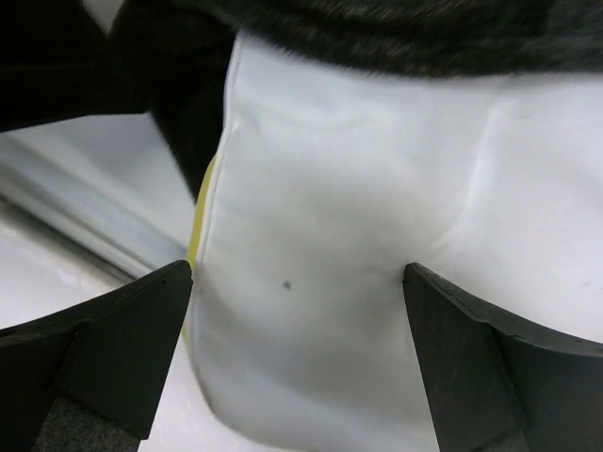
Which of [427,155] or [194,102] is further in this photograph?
[194,102]

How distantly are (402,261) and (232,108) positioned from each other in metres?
0.097

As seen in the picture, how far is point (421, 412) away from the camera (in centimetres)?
16.9

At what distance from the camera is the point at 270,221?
158 millimetres

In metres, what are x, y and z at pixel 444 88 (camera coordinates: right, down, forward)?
(0.053, -0.055, 0.145)

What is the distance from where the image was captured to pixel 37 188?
219 millimetres

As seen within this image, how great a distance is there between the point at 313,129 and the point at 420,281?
0.241ft

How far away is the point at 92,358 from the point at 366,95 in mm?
127

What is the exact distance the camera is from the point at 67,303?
0.737ft

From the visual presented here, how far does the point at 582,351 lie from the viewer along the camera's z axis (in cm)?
6.1

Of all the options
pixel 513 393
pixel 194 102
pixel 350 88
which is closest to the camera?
pixel 513 393

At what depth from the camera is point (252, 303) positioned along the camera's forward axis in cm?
16.2

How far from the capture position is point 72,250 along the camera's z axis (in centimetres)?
22.3

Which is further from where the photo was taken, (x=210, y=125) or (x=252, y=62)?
(x=210, y=125)

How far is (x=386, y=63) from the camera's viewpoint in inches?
5.60

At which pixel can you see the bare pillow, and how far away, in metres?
[330, 235], 0.157 metres

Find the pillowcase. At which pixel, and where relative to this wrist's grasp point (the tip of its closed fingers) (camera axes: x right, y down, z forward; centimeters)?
(349, 179), offset (2.2, -3.8, 0.3)

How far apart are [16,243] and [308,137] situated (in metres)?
0.191

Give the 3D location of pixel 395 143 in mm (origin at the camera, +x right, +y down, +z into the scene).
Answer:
(35, -33, 149)
